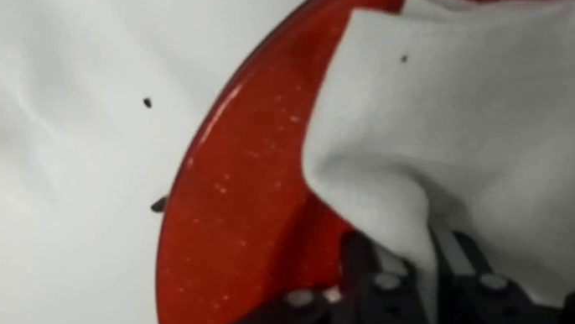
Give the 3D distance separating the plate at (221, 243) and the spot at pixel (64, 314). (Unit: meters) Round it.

0.13 m

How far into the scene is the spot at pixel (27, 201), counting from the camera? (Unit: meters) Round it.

0.25 m

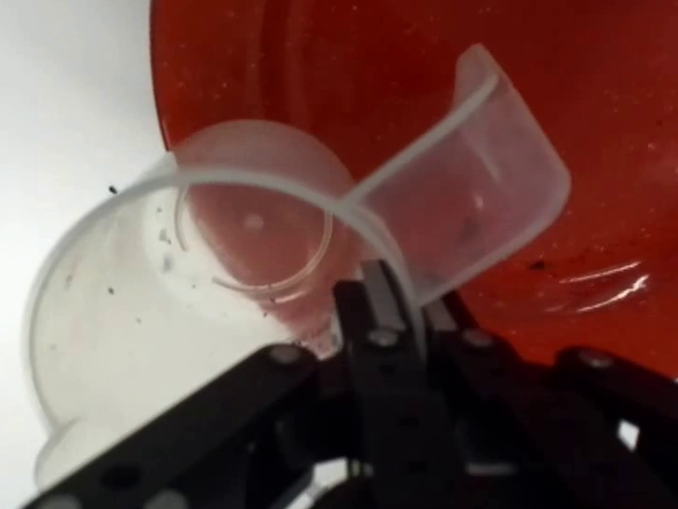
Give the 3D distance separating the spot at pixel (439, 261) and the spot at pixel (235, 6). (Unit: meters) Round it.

0.10 m

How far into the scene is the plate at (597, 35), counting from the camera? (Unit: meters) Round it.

0.23 m

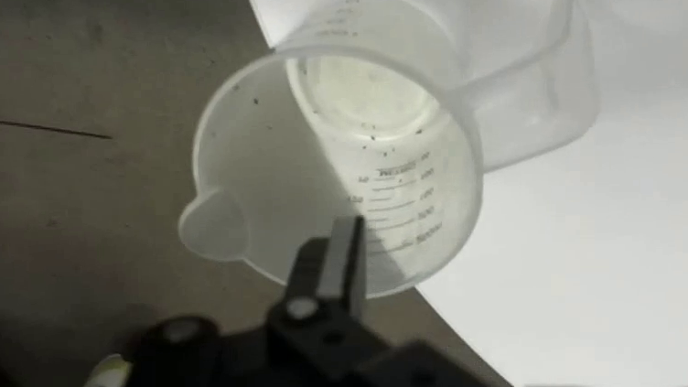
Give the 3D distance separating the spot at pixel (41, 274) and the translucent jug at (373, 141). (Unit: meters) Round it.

1.33 m

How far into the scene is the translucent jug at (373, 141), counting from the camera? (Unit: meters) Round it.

0.28 m

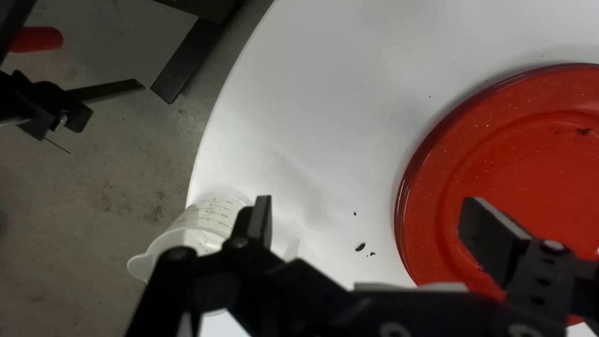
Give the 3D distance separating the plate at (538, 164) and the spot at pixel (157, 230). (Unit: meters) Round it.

1.20 m

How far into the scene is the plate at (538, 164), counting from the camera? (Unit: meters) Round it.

0.31 m

